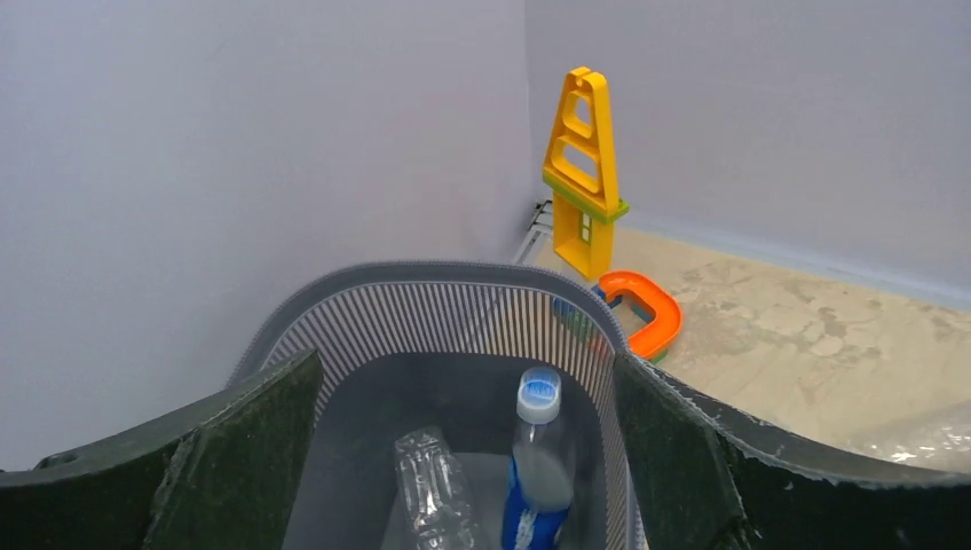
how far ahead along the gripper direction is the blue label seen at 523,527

33mm

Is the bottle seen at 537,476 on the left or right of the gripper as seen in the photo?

right

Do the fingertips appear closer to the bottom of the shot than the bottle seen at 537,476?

no

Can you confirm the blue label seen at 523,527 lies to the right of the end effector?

yes

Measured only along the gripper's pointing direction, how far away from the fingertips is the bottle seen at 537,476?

54mm

